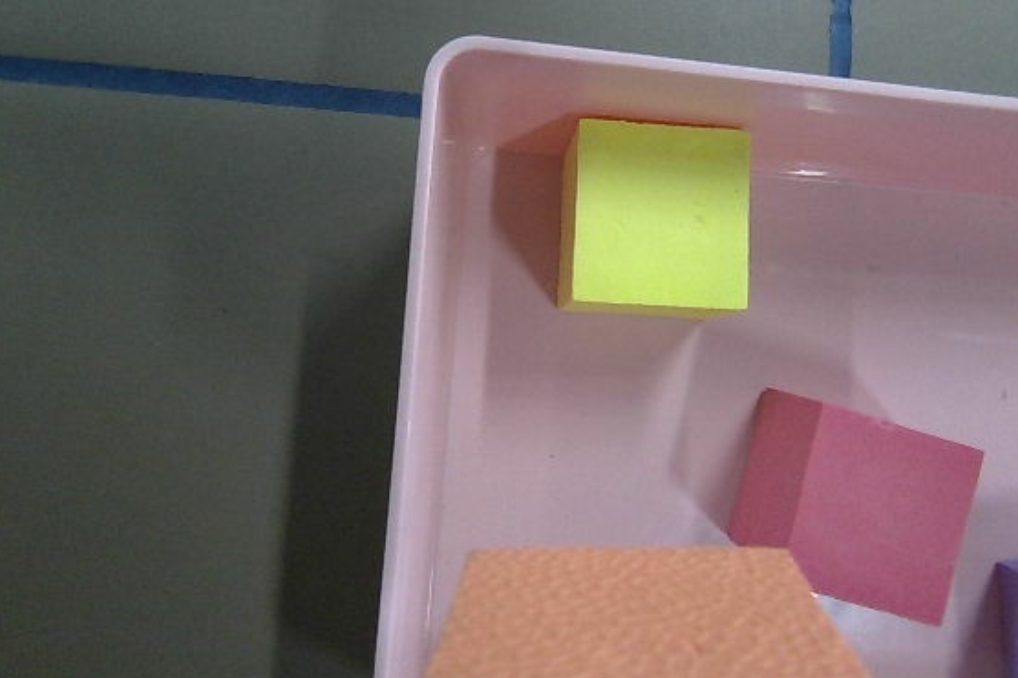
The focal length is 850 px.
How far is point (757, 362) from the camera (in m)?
0.355
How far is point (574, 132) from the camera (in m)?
0.306
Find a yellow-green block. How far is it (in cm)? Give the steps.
Pixel: (653, 190)
Edge pixels: (651, 313), (660, 125)
Apparent size = sqrt((660 - 651)^2 + (313 - 125)^2) = 188 px
Actual size ≈ 6.6 cm
Depth = focal length * actual size / apparent size = 850 * 6.6 / 188 = 29.8 cm
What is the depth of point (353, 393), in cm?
33.8
